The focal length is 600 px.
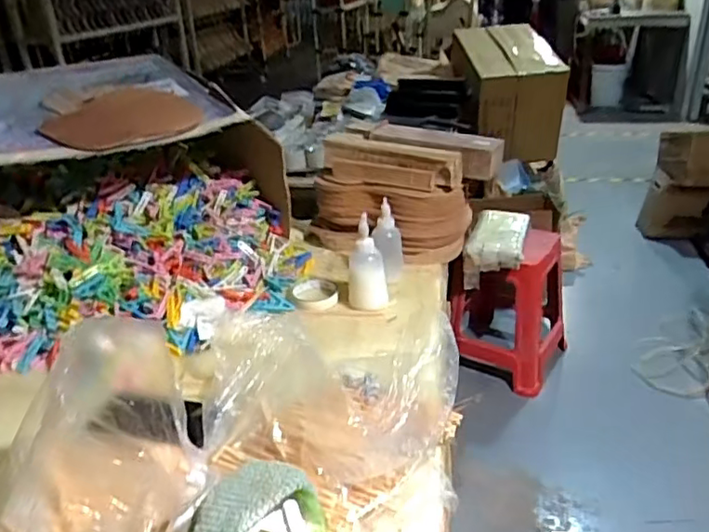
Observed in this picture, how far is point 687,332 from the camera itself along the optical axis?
220.9cm

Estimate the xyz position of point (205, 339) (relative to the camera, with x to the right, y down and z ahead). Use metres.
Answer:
(-0.230, 0.114, 0.938)

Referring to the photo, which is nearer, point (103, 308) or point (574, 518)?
point (103, 308)

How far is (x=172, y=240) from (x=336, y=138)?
0.378 metres

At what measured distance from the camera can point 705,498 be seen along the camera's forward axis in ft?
5.213

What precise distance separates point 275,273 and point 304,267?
5.7 cm

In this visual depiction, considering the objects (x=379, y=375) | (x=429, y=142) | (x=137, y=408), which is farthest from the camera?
(x=429, y=142)

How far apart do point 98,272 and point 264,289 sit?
10.88 inches

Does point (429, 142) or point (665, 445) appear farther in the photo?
point (665, 445)

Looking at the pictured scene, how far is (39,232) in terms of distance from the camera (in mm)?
1075

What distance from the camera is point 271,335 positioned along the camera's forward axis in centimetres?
79.2

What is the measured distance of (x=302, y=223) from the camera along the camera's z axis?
1.350m

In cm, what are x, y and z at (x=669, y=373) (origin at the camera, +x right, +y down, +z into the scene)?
(107.0, 36.4, 202.3)

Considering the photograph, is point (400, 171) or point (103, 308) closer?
point (103, 308)

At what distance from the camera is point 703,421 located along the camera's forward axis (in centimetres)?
184.8

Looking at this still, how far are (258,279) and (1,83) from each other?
0.628 metres

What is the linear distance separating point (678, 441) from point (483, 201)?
3.941ft

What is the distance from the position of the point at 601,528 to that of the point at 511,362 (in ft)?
1.962

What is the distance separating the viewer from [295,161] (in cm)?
196.0

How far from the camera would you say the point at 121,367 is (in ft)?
2.847

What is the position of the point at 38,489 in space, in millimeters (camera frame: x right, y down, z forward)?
(-322, 228, 620)

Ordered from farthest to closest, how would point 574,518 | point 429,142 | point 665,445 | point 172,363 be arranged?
1. point 665,445
2. point 574,518
3. point 429,142
4. point 172,363

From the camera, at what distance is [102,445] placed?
0.643 m
